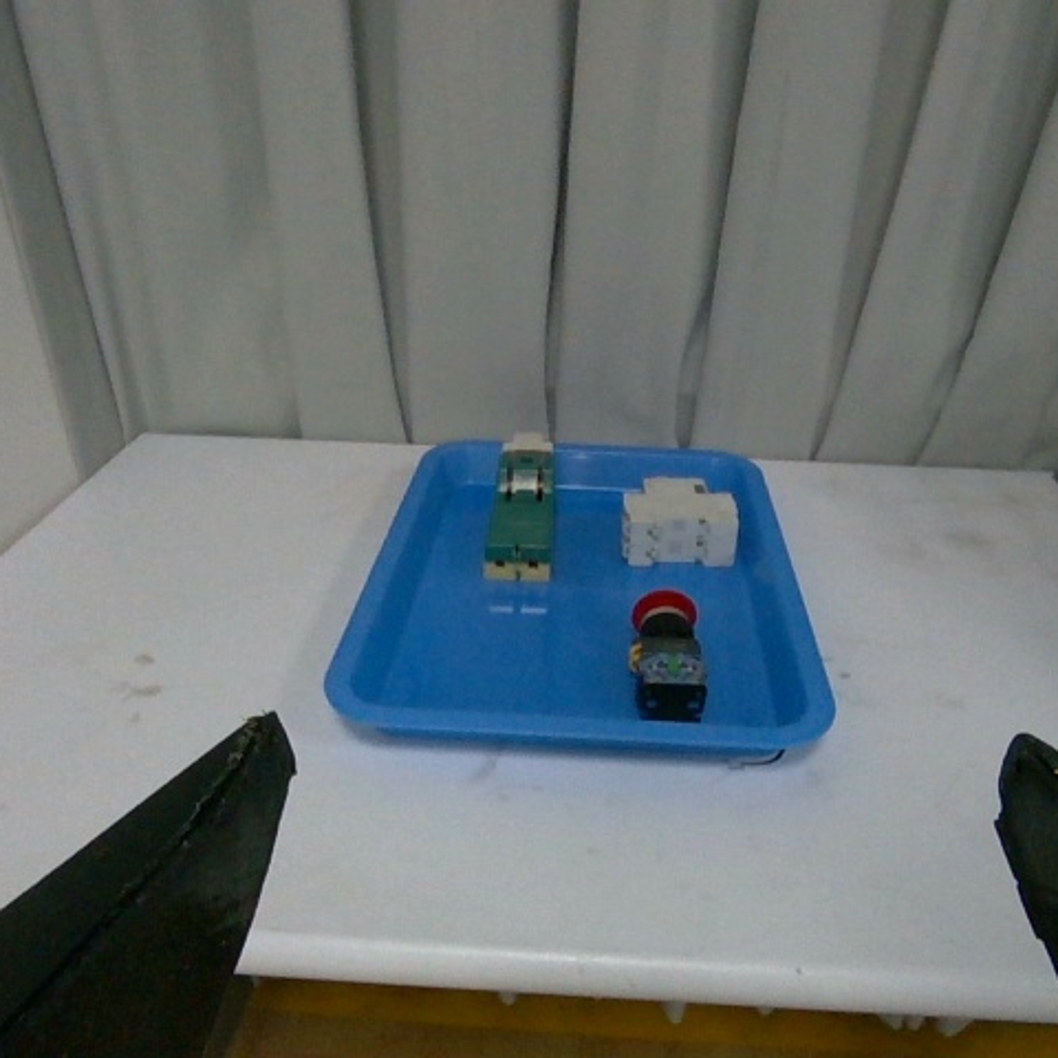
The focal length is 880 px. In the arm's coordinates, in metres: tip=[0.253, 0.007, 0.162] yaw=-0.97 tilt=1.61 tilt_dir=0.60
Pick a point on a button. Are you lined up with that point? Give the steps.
Button: at (671, 655)
Where the gripper would land if lowered vertically: below the image
Error right in the image ≈ 0.062 m
Error up in the image ≈ 0.308 m
Image right, in the arm's axes = (cos(yaw), sin(yaw)) = (cos(-0.97), sin(-0.97)) = (0.565, -0.825)
Image up, in the arm's axes = (-sin(yaw), cos(yaw)) = (0.825, 0.565)
Move = error right × image right + error up × image up = 0.062 × (0.565, -0.825) + 0.308 × (0.825, 0.565) = (0.289, 0.123) m
Goal = tip + move = (0.253, 0.007) + (0.289, 0.123) = (0.542, 0.130) m
Length of the move = √(0.289² + 0.123²) = 0.314 m
Lined up (within 0.02 m)? 0.314 ≥ 0.02, so no
